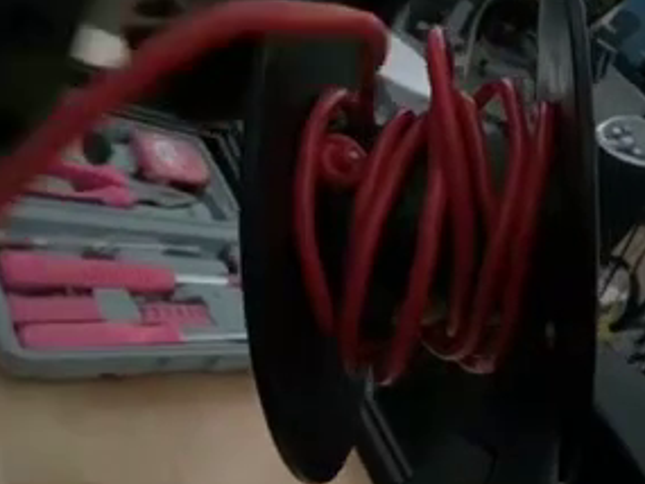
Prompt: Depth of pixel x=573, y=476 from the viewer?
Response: 0.081 m

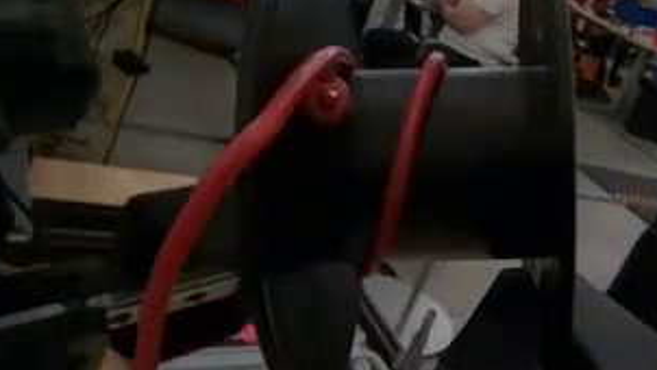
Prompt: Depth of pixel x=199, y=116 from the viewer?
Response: 3.177 m

